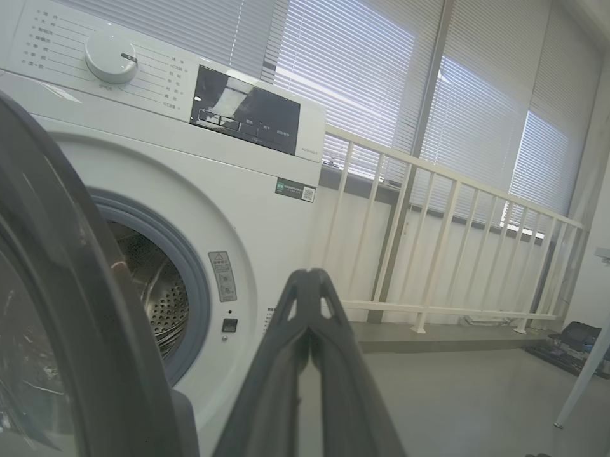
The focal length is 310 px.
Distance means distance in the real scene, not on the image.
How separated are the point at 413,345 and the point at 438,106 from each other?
124.9cm

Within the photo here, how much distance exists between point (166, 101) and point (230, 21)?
1041 mm

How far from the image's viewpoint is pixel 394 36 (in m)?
1.485

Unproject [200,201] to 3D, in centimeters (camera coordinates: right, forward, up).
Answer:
(-14.3, 43.6, 3.7)

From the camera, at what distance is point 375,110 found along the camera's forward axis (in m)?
1.506

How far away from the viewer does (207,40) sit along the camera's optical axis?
3.896 ft

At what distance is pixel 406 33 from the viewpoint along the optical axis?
4.951 feet

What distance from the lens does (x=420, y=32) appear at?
1535 mm

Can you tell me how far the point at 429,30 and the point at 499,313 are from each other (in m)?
1.663

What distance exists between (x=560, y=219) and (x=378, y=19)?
65.66 inches

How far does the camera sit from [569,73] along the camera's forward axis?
2.000 m

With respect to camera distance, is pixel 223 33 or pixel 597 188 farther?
pixel 597 188

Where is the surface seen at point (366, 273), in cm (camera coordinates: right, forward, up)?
(30.7, 156.7, -22.9)

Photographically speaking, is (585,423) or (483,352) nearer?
(585,423)

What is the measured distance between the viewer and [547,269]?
1998 mm

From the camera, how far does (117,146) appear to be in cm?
37.8

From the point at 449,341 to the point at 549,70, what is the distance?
1862 mm

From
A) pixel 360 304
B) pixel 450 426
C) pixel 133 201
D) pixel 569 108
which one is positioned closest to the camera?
pixel 133 201

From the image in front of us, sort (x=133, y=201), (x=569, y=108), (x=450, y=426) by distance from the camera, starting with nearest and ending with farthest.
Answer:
(x=133, y=201) < (x=450, y=426) < (x=569, y=108)

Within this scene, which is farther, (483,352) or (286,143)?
(483,352)

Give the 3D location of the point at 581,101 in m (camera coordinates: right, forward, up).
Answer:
(1.963, 2.076, 0.902)

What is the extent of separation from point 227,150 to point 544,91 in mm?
2365

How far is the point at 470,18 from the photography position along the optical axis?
1.638 m
